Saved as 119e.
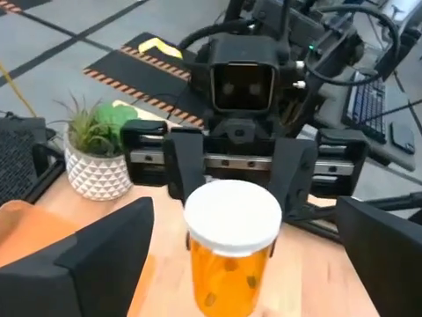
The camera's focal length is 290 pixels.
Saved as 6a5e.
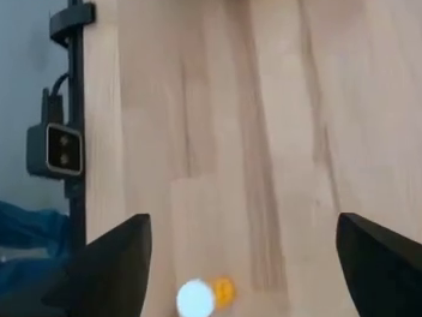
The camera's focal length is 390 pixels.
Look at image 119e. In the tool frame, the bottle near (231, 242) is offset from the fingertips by 0.6 cm left, 1.4 cm down and 0.1 cm back.
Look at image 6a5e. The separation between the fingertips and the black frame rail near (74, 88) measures 34.8 cm.
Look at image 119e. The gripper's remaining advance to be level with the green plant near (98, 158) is 34.6 cm.
